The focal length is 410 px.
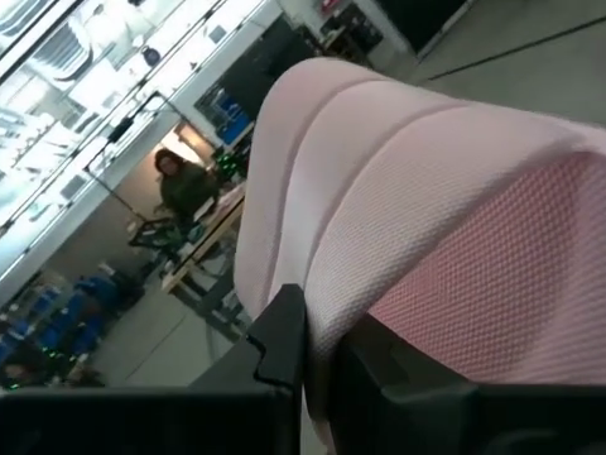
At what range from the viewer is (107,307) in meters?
4.705

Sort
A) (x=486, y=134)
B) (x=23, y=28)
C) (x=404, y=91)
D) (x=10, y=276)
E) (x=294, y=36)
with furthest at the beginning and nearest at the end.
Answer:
(x=10, y=276), (x=294, y=36), (x=23, y=28), (x=404, y=91), (x=486, y=134)

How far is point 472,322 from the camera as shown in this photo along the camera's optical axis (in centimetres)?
12.3

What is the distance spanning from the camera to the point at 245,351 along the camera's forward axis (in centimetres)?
6.8

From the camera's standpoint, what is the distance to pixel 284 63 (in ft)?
9.749

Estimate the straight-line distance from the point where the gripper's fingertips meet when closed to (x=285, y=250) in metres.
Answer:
0.016

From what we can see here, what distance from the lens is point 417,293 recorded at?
0.130 meters

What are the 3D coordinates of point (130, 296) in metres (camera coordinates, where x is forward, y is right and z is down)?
(4.784, -2.090, 0.834)

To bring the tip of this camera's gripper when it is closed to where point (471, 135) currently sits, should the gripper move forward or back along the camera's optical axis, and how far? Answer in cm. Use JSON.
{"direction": "back", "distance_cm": 2.4}

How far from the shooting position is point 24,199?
432.5cm

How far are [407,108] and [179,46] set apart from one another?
506.4cm

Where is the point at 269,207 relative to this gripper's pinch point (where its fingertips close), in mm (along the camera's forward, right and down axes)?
(17, -12, -26)

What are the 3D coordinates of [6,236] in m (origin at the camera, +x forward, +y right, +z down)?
(4.292, -3.317, 0.106)

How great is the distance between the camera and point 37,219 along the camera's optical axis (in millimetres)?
4391

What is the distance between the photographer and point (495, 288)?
0.121 m

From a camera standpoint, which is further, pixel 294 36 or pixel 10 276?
pixel 10 276

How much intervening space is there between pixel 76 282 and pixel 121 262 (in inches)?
22.24

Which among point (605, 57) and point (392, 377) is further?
point (605, 57)

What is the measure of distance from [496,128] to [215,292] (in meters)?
3.043

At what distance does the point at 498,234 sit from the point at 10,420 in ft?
0.386

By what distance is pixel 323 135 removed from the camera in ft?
0.358

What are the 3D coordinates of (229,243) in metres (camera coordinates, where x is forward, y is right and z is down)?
(3.296, -0.606, 0.129)

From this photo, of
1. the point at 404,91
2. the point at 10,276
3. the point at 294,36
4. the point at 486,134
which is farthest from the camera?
the point at 10,276

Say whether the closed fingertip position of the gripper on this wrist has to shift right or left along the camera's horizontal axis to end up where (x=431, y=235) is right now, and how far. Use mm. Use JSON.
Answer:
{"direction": "right", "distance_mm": 22}

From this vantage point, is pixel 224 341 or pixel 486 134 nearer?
pixel 486 134

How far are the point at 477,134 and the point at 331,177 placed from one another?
3.2 cm

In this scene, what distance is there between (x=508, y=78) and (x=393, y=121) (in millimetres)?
3574
